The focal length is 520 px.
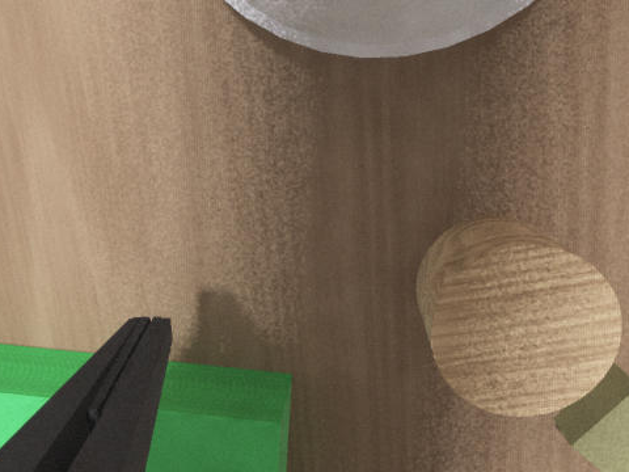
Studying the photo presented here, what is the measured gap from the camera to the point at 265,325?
0.622ft

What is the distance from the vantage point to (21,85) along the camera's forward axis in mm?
175

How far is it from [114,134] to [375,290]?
10.4cm

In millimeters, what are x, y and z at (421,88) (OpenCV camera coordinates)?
(34, -47, 165)

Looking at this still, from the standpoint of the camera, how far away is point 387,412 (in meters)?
0.194

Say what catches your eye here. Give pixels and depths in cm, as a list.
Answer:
- cylinder (515, 316): 14.1 cm

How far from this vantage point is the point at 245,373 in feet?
0.626

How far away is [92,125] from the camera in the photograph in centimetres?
17.7

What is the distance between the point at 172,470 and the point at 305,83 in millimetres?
132

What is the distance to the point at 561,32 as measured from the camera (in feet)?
0.518

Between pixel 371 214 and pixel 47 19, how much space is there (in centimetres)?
12.3

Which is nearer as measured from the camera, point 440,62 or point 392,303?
point 440,62

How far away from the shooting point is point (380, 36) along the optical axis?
136 mm

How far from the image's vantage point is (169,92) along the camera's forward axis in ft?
0.563

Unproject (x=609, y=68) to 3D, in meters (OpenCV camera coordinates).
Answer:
(0.090, -0.051, 0.159)

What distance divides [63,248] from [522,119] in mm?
163
